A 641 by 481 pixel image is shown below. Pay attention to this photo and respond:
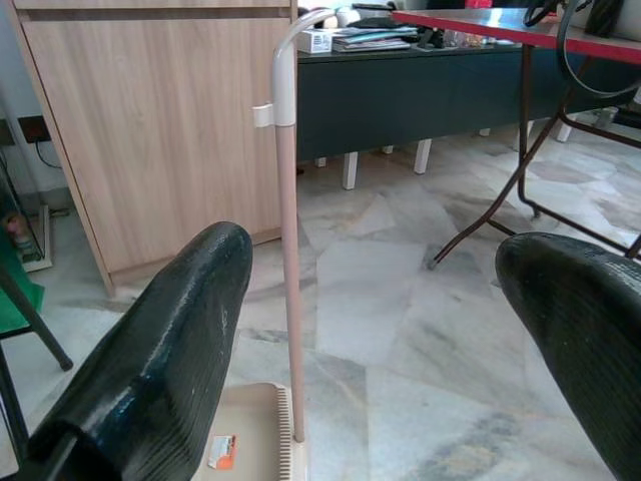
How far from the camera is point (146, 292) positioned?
69 millimetres

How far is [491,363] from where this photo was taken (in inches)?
39.03

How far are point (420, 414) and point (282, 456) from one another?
32.7 centimetres

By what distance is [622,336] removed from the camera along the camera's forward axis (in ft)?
0.21

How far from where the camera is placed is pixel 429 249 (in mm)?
1371

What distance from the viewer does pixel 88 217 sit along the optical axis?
3.213 feet

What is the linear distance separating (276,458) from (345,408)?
0.19 meters

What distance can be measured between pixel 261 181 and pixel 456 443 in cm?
81.2

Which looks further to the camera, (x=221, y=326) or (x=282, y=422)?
(x=282, y=422)

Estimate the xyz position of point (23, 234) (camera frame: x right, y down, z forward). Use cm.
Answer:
(-82.7, -1.2, 110.7)

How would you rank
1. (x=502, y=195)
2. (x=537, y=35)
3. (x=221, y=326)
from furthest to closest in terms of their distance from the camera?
(x=502, y=195) → (x=537, y=35) → (x=221, y=326)

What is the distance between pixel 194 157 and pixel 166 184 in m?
0.10

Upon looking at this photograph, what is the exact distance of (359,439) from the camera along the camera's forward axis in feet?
2.68

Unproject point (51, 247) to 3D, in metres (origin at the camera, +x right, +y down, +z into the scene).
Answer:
(-0.847, 0.025, 1.252)

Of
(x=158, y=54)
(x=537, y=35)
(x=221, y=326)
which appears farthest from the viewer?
(x=158, y=54)

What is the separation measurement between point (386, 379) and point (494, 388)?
0.25 m

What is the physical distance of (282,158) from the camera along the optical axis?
41.0 cm

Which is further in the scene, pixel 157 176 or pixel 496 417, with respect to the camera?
pixel 157 176

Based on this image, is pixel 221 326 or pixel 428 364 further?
pixel 428 364

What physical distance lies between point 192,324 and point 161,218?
1.10m

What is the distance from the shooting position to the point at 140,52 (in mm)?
859

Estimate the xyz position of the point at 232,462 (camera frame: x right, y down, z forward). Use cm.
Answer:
(-16.8, 41.9, 75.3)

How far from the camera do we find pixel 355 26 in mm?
1445
